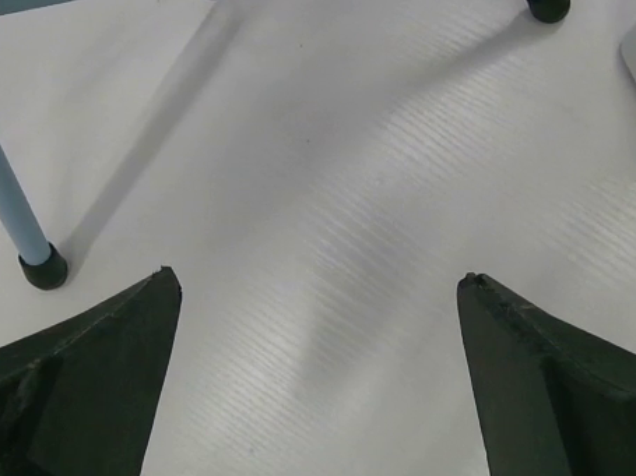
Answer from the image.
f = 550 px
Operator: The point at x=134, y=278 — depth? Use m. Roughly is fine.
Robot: 0.30
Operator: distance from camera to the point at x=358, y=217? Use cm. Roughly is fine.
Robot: 28
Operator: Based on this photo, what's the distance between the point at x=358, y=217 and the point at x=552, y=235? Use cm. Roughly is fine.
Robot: 10
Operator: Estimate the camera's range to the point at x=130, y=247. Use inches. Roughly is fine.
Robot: 12
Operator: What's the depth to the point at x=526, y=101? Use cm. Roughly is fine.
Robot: 28
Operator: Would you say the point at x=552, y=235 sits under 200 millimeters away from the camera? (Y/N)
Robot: N.
